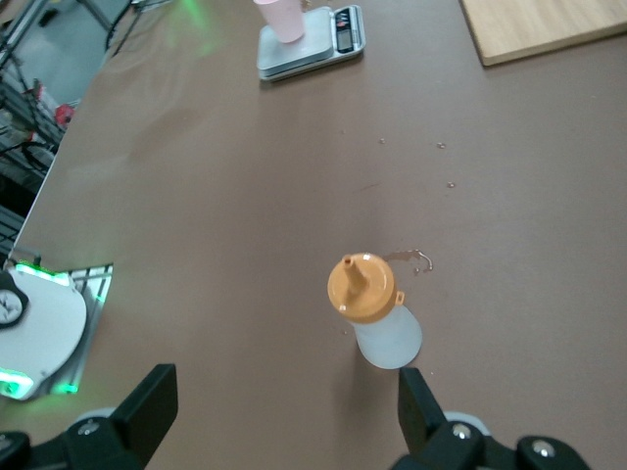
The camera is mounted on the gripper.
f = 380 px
How far away does the spot at (111, 225) sit from the point where this was shot, in inches? 26.0
How far away does the spot at (203, 25) sit from the point where this was shot, in inches? 36.2
How far away does the spot at (234, 441) sit from the point where this was shot, in inches? 16.4
How far away does the spot at (205, 287) sit from the point where this was shot, in inches? 21.0
How far away does the spot at (227, 158) sit from the point where this was shot, in inches? 25.7
